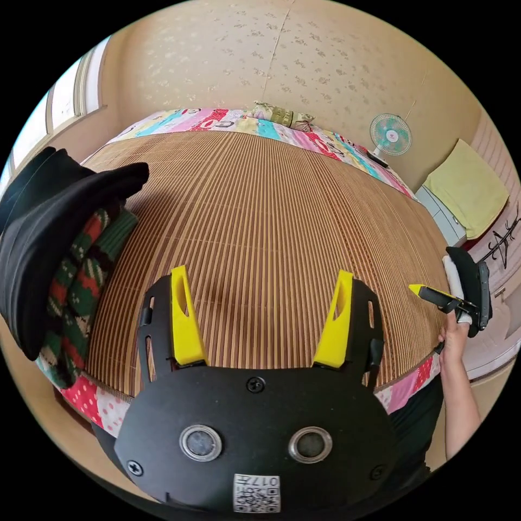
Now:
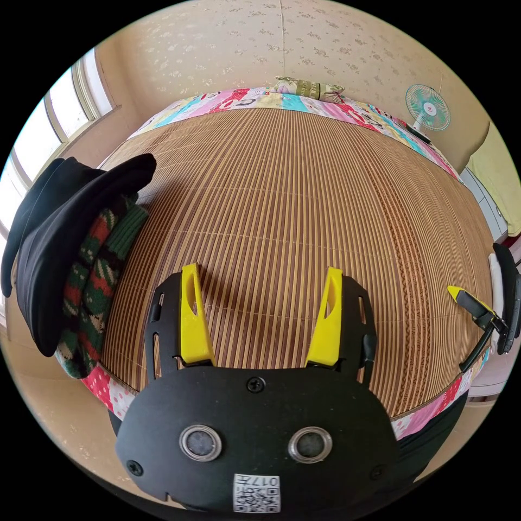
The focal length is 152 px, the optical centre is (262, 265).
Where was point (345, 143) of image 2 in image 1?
[311, 171]
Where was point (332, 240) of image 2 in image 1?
[300, 249]
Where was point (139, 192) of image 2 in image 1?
[128, 199]
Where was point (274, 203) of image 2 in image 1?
[254, 220]
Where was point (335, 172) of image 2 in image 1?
[301, 196]
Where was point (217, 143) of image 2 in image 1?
[202, 161]
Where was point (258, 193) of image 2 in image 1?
[240, 211]
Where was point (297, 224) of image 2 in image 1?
[272, 237]
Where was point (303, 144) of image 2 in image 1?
[276, 171]
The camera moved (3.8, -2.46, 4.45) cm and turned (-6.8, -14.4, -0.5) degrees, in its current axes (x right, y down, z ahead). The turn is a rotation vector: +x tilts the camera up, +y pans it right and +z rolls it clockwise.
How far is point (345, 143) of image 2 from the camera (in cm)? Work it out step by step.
Match in image 1: (311, 171)
Lens distortion: too large to triangulate
Depth by eye ≈ 33.0 cm
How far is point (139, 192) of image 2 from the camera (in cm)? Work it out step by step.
Match in image 1: (128, 199)
Lens distortion: too large to triangulate
Depth by eye ≈ 27.6 cm
